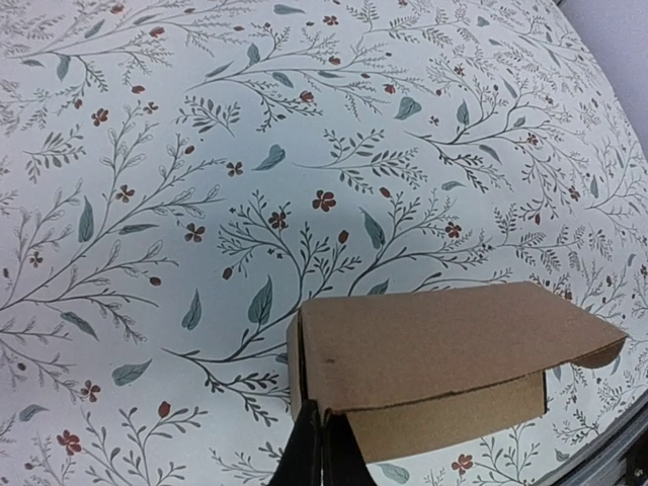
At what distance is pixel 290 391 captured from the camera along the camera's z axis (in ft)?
0.665

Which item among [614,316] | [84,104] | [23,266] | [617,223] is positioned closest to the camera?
[23,266]

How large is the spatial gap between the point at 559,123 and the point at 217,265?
40.3 cm

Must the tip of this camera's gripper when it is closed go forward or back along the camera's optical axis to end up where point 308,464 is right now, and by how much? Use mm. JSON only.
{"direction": "back", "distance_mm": 31}

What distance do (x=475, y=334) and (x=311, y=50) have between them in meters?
0.281

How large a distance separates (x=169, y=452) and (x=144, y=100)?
26.4 cm

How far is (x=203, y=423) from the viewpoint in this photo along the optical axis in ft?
0.624

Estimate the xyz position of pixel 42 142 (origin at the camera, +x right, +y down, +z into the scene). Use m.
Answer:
(-0.235, -0.081, 0.217)

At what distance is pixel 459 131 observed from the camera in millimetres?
289

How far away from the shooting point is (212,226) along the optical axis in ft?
0.743

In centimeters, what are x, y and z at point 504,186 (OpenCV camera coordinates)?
(16.8, -4.7, 28.2)

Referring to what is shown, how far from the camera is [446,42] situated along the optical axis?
0.325 m

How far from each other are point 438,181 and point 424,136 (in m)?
0.043

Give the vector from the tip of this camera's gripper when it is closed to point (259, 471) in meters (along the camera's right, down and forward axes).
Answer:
(-0.040, 0.099, 0.095)

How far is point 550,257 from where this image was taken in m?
0.273

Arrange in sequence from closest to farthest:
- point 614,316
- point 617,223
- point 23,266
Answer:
1. point 23,266
2. point 614,316
3. point 617,223

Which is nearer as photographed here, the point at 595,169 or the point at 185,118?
the point at 185,118

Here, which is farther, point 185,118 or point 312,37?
point 312,37

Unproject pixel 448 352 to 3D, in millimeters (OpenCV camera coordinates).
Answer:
(36, 33, 90)

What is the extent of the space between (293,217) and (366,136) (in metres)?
0.092

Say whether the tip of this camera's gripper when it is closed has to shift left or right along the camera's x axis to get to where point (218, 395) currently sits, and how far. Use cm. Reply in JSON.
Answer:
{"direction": "left", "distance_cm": 6.6}

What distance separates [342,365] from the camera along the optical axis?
0.087 m

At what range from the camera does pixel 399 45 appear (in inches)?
12.14

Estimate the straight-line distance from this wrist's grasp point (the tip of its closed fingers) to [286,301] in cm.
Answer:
13.2

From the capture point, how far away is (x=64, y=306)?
0.191m

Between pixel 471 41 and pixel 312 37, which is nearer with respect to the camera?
pixel 312 37

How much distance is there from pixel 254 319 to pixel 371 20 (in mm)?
313
